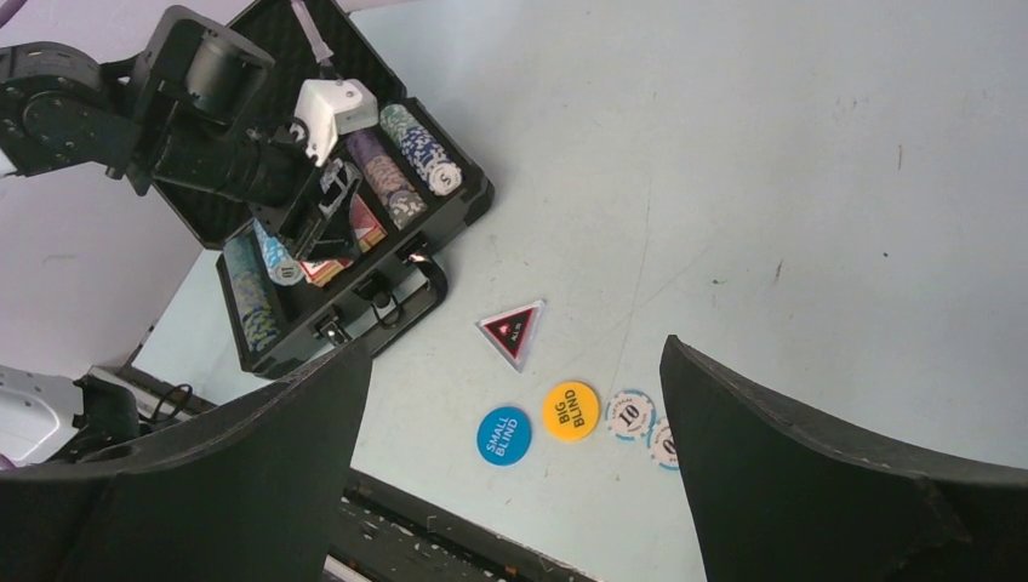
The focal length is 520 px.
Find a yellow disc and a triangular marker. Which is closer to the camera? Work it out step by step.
Yellow disc: pixel (572, 403), depth ~ 44.2 cm
Triangular marker: pixel (508, 327), depth ~ 50.5 cm
Depths: 44.2 < 50.5
Closer: yellow disc
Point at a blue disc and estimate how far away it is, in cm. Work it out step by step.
Location: (504, 429)
Endpoints: (504, 406), (504, 464)
Size in pixels = 464 - 406 = 58 px
Actual size ~ 4.9 cm
Distance from the camera = focal length * actual size / size in pixels = 520 * 4.9 / 58 = 43.9 cm
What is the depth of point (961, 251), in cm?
38.0
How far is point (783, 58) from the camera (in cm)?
52.1
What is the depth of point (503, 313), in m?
0.516
